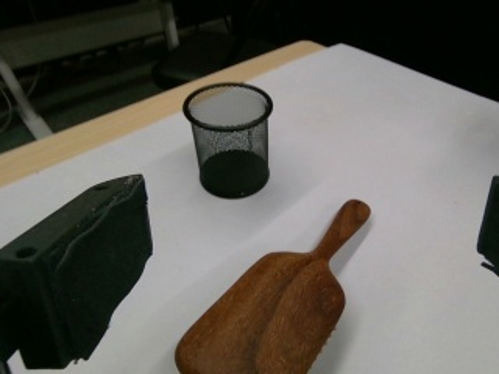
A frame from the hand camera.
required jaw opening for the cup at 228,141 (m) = 0.074
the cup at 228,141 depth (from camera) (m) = 0.327
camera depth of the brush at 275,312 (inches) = 9.6
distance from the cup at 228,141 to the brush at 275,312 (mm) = 166
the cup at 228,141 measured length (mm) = 127
